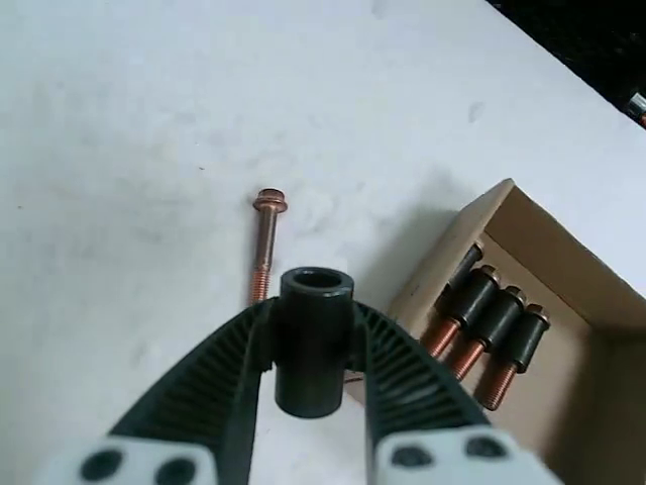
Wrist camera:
The black sleeve at 310,350 lies at roughly 4.7 inches from the camera.
The distance from the camera to pixel 43,185 is 9.3 inches.
The estimated distance from pixel 296,112 to the black sleeve at 310,350 is 8.4 inches.
Measured from the camera, the farther of pixel 298,244 and pixel 240,373 is pixel 298,244.
Looking through the camera, pixel 296,112 is about 11.9 inches away.
Comparing how far pixel 613,108 and pixel 394,373 are from the camera, the farther is pixel 613,108.
The real-world distance between pixel 613,108 and pixel 240,373 is approximately 17.5 inches.
